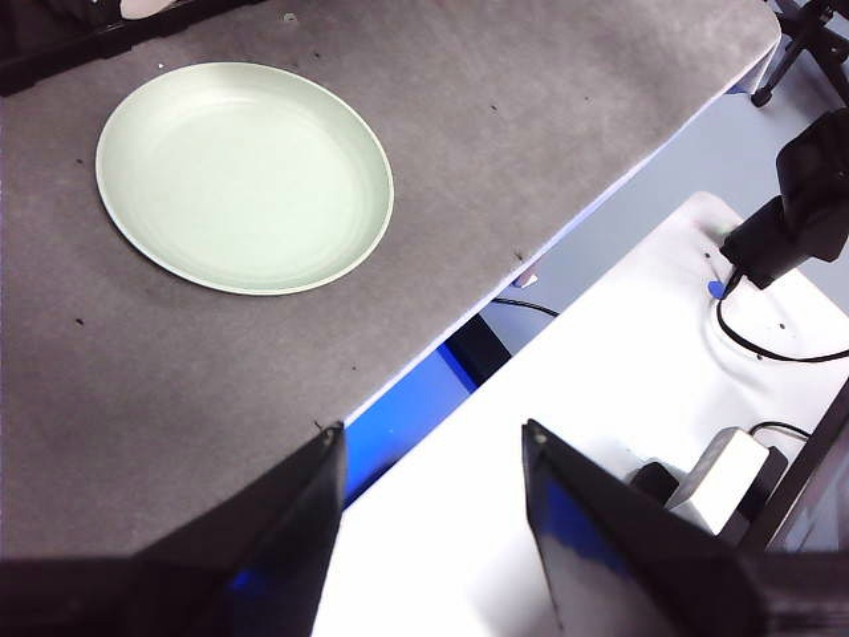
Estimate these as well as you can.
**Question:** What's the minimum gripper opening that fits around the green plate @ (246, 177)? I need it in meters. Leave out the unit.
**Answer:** 0.20

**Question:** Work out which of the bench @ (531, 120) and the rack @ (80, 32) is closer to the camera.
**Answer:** rack

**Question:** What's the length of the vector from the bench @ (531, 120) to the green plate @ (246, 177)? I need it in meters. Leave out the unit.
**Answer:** 0.28

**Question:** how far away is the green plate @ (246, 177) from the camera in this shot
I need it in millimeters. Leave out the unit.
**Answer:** 444

